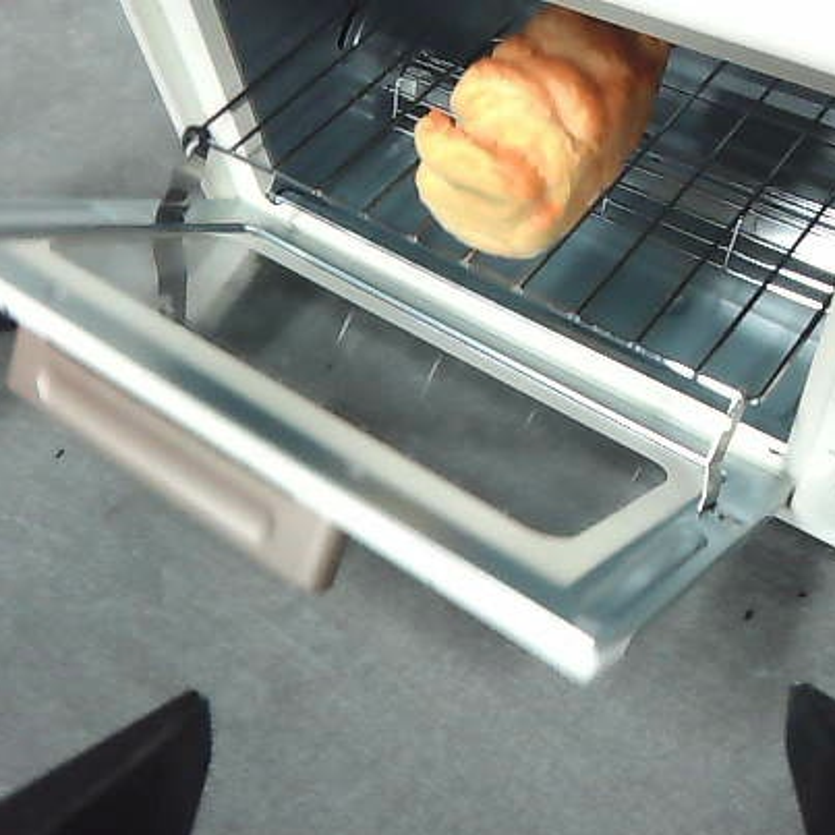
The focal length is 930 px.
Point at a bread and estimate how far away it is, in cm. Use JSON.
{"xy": [533, 125], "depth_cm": 31.1}
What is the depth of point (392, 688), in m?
0.351
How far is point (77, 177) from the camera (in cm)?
52.4
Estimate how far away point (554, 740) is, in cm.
33.5
